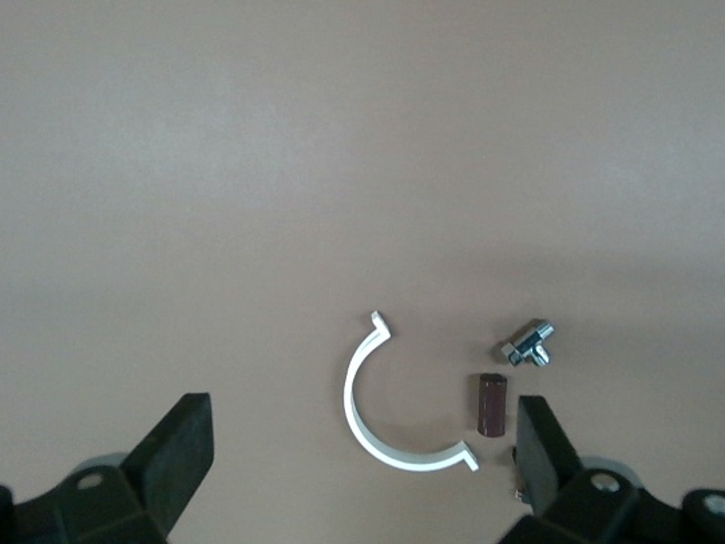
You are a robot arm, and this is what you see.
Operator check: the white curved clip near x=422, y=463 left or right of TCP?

right

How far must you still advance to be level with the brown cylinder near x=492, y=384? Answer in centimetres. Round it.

37

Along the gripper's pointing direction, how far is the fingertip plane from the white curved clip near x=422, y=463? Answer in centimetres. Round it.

37

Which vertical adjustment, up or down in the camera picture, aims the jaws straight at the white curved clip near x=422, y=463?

down

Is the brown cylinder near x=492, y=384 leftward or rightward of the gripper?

right

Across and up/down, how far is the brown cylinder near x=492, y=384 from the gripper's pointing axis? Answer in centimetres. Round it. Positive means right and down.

[11, 13]

